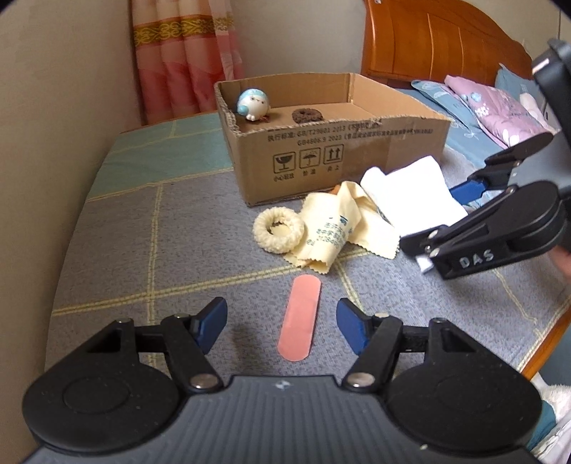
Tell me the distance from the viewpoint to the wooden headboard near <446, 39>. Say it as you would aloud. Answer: thirty-five inches
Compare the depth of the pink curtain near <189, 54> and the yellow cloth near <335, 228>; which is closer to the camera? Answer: the yellow cloth
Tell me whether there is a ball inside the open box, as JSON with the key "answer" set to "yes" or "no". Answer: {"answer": "yes"}
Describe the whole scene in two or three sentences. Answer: A table covered with a grey cloth holds an open brown box, some pale folded fabric, a cream ring and a flat pink strip. Black gripper parts reach in from the bottom and the right, and the one on the right is by a white cloth. A curtain and a curved wooden headboard are in the background.
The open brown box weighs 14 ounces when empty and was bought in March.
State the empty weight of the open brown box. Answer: The open brown box weighs 14 ounces when empty.
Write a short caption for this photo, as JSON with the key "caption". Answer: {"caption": "Black robot grippers over a cloth-covered table with small soft items and an open box"}
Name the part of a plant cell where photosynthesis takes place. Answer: The chloroplast
